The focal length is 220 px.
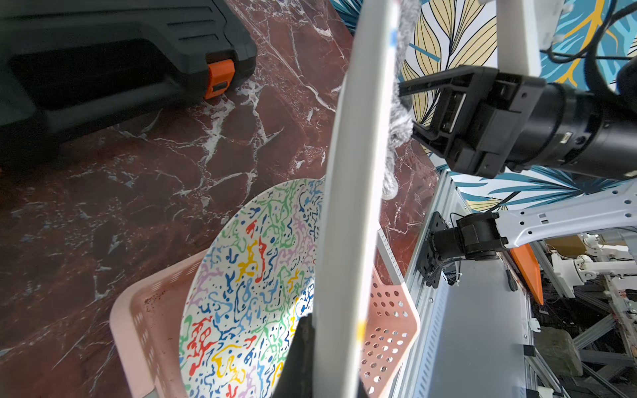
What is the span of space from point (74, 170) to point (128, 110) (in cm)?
7.5

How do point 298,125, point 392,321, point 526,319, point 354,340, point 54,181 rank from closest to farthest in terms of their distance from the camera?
point 354,340
point 54,181
point 392,321
point 298,125
point 526,319

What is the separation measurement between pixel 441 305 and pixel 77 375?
58.3 cm

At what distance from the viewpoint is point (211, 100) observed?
1.071ft

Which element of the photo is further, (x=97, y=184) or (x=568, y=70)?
(x=568, y=70)

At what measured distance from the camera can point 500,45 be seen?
164 mm

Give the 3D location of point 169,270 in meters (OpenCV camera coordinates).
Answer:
(-0.113, 0.051, 0.169)

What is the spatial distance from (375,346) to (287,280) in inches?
7.01

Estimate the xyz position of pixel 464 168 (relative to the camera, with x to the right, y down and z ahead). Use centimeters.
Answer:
(11.4, -2.1, 17.3)

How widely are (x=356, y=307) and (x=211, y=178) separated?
282 mm

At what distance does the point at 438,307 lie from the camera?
1.630 feet

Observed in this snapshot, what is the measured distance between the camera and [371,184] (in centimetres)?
6.1

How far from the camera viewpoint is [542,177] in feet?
2.087

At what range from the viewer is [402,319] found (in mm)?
329

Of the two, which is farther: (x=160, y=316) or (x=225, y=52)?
(x=225, y=52)

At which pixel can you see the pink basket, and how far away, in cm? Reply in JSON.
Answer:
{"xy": [138, 327], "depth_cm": 16.1}

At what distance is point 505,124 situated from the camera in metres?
0.150

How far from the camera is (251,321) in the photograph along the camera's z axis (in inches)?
8.68
